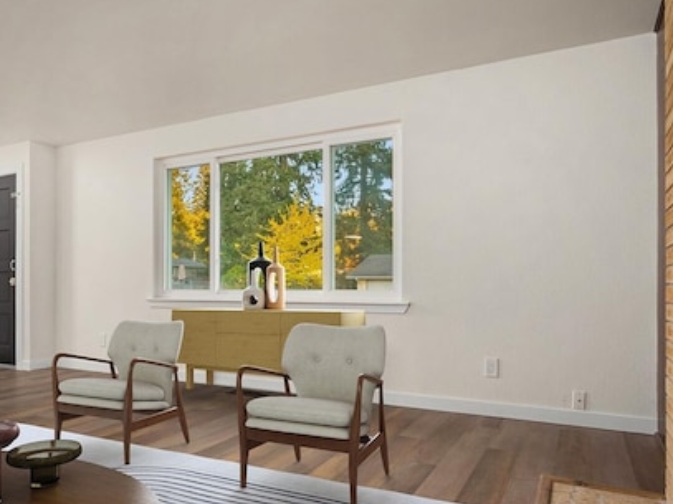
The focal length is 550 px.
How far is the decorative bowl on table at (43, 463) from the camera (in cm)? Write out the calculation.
Edge pixels: (5, 461), (82, 448)
Real span: about 25.0 cm
Apparent span = sqrt((82 - 5)^2 + (461 - 448)^2) = 78 px
Depth = focal length * real span / apparent span = 550 * 25.0 / 78 = 176.3 cm
